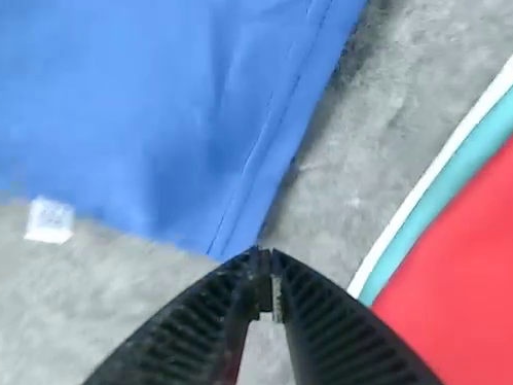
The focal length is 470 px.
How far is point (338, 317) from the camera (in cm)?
10.6
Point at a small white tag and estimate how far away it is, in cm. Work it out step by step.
Pixel: (48, 219)
Endpoints: (27, 216), (73, 224)
Apparent size = sqrt((73 - 27)**2 + (224 - 216)**2) = 47 px
Physical size ~ 2.0 cm
Distance from the camera = focal length * physical size / apparent size = 470 * 2.0 / 47 = 20.0 cm
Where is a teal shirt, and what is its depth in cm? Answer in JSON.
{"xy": [440, 196], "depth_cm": 17.7}
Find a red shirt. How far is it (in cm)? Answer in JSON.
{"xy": [512, 269], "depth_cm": 17.3}
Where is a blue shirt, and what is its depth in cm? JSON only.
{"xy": [153, 82], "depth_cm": 18.4}
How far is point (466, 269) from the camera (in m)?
0.173
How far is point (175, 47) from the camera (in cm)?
18.1
